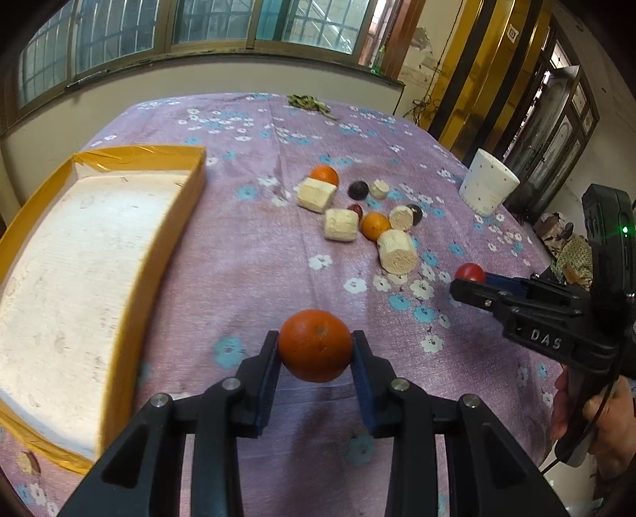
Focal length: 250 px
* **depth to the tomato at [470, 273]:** 7 in
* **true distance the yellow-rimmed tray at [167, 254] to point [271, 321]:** 4 in
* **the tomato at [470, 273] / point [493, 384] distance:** 4 in
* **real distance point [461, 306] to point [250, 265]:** 8 in
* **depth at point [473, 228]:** 13 in
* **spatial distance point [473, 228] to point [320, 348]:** 14 in
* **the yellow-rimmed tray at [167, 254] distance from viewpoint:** 7 in
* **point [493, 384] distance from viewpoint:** 7 in
